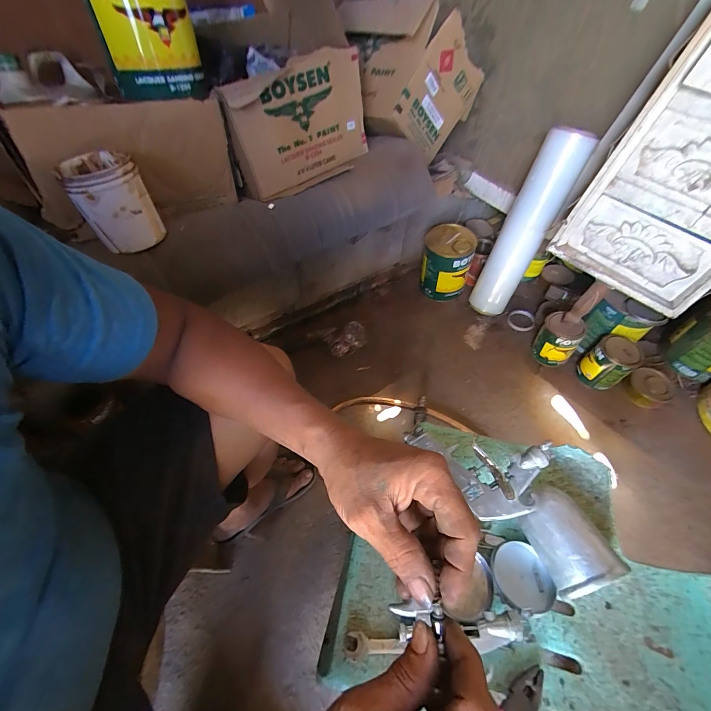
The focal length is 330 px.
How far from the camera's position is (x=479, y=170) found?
3.554ft

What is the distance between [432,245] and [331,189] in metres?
0.454

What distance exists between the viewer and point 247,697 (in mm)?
576

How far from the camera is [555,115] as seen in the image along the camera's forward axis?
917 mm

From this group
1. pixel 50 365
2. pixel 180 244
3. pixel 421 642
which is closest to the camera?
pixel 421 642

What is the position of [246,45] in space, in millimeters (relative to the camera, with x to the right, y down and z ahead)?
(-253, -716, 765)

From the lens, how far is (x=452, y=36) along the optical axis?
2.687 ft

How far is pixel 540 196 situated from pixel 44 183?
107.8 cm

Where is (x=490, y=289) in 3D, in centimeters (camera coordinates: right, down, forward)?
(43.5, -21.2, 106.7)

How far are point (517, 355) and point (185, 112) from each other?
1.033 m

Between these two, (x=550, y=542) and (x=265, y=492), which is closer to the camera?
(x=550, y=542)

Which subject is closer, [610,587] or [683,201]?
[610,587]

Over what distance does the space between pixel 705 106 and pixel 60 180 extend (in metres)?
1.076

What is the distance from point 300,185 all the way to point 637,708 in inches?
40.33

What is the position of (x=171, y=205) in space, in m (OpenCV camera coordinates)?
(-0.379, -0.309, 0.681)

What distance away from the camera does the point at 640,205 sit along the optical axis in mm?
699

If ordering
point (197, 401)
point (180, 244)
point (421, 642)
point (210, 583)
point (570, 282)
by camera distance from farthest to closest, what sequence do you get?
1. point (570, 282)
2. point (210, 583)
3. point (180, 244)
4. point (197, 401)
5. point (421, 642)

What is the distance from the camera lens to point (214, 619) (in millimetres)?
650

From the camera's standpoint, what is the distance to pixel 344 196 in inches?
29.69

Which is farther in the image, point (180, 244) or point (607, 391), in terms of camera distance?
point (607, 391)

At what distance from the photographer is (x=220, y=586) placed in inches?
26.93

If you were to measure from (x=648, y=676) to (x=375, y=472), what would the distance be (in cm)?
39.6

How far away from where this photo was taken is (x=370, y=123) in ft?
3.051
